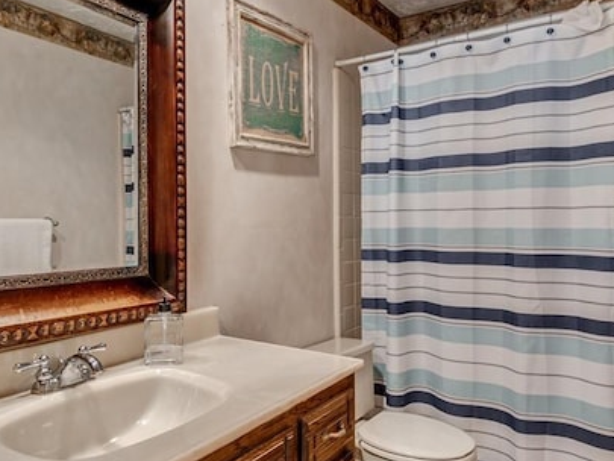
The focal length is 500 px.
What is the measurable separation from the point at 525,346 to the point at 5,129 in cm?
191

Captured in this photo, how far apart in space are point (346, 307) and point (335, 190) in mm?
565

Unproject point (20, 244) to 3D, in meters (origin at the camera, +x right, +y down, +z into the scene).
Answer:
(-0.68, 0.03, 1.14)

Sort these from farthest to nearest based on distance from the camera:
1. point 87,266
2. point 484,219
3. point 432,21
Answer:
point 432,21 → point 484,219 → point 87,266

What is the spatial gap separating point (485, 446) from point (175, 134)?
1.76m

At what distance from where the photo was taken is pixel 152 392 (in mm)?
1230

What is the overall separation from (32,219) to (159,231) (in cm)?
39

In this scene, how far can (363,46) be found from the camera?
8.72 feet

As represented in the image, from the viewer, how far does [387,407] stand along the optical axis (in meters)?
2.32

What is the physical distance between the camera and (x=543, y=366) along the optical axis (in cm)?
201

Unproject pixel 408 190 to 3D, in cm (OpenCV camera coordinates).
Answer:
(44, -17, 228)

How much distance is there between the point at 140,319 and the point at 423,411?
1419 mm

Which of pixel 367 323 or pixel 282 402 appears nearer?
pixel 282 402

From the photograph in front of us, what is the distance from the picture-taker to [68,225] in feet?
4.11

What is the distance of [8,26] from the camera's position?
3.75 ft

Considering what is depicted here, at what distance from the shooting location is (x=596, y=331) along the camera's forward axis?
1903 millimetres

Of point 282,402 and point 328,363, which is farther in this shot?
point 328,363

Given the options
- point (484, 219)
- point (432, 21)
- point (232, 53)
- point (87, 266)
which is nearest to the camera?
point (87, 266)

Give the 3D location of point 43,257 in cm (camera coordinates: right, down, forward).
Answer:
(-65, 7, 119)

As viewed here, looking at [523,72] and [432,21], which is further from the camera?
[432,21]

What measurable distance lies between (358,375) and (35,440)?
144 centimetres

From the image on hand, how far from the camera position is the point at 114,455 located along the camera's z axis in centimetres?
77

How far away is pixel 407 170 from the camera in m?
2.28
